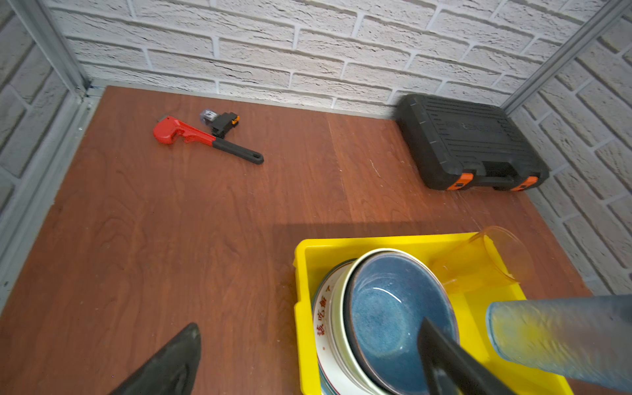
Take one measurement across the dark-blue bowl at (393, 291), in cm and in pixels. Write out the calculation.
Physical size: about 14.4 cm
Edge pixels: (365, 372), (428, 269)
Apparent size = sqrt((428 - 365)^2 + (372 - 269)^2) = 121 px
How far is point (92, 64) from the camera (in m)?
0.49
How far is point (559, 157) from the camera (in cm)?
63.6
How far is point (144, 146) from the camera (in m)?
0.44
